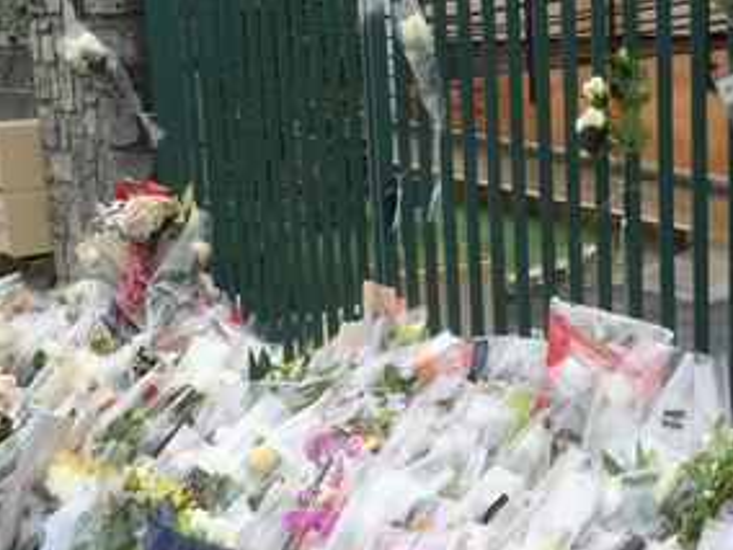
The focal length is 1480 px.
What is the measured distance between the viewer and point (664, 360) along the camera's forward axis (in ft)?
12.8

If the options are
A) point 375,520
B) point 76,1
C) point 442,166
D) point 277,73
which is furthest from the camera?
point 76,1

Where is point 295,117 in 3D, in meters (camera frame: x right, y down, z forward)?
(-0.27, -0.60, 5.70)

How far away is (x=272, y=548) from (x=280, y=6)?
264 cm

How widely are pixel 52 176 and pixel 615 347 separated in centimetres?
414

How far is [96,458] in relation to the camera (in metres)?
4.77

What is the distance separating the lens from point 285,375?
504 centimetres

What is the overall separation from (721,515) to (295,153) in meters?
2.76

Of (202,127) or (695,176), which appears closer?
(695,176)

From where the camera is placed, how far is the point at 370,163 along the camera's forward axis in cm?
523

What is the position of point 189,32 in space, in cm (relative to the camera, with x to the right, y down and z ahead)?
(-76, -104, 646)

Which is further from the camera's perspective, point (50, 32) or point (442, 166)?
point (50, 32)

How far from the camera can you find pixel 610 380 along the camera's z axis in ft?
13.0

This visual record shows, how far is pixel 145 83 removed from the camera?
6.82 meters

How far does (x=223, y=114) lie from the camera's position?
20.7 feet

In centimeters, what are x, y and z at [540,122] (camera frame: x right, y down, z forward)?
(50, -43, 428)

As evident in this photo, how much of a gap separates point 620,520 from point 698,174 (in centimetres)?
88

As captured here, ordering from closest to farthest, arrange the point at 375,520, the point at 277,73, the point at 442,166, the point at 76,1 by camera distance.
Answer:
the point at 375,520
the point at 442,166
the point at 277,73
the point at 76,1

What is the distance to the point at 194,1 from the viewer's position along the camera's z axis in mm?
6345

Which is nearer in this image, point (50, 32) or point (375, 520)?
point (375, 520)

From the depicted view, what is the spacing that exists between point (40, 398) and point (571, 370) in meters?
2.34

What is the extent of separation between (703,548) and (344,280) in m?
2.49

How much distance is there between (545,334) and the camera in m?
4.67
